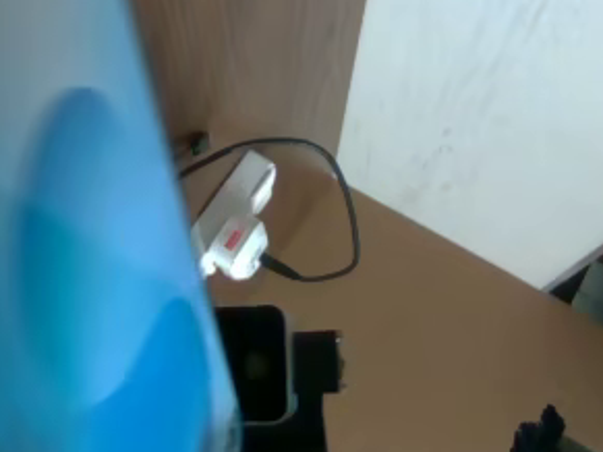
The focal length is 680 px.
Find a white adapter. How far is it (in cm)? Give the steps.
Pixel: (226, 231)
Edge pixels: (224, 275), (238, 164)
Size in the image = √((238 - 224)² + (275 - 164)²) = 112 px
Physical size ≈ 9.8 cm
Depth = focal length · physical size / size in the image = 680 · 9.8 / 112 = 59.5 cm
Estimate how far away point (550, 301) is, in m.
1.002
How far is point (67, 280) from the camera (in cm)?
8.9
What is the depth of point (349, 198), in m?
1.043
